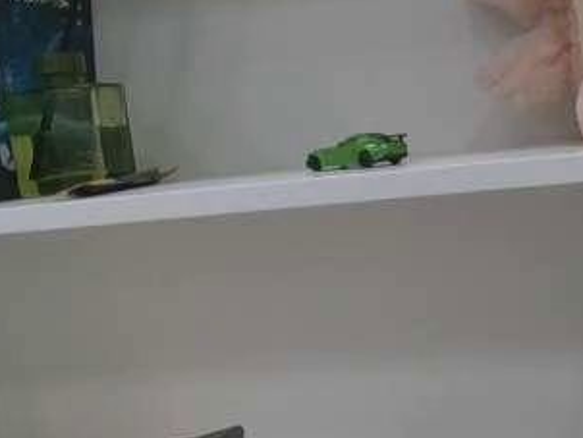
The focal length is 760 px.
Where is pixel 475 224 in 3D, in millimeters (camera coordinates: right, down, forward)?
(174, 5, 702)

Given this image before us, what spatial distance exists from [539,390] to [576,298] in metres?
0.099

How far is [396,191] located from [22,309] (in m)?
0.518

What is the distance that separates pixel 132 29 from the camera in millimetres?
768

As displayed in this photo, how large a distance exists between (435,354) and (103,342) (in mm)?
351

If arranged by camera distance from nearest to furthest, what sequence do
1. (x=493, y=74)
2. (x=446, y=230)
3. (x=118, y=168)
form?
(x=493, y=74) < (x=118, y=168) < (x=446, y=230)

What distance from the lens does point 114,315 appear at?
0.816m

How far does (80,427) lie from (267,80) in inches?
16.88

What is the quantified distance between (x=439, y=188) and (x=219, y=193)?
145 mm

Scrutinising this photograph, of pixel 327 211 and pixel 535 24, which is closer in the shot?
pixel 535 24

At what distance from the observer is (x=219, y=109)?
0.756 metres

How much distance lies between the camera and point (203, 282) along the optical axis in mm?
784

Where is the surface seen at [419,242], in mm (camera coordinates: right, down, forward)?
(123, 22, 718)

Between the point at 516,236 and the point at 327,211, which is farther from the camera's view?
the point at 327,211

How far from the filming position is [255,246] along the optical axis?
0.764 m

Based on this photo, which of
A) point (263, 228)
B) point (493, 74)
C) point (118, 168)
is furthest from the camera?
point (263, 228)

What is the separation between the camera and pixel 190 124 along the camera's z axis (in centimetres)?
76.6

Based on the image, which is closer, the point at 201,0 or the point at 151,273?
the point at 201,0

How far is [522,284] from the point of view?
2.289 feet

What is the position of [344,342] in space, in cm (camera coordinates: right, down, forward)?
(5.4, 12.4, 75.2)

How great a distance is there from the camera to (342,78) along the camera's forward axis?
2.358ft

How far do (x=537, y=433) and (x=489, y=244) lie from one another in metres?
0.195

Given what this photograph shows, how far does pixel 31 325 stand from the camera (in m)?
0.843
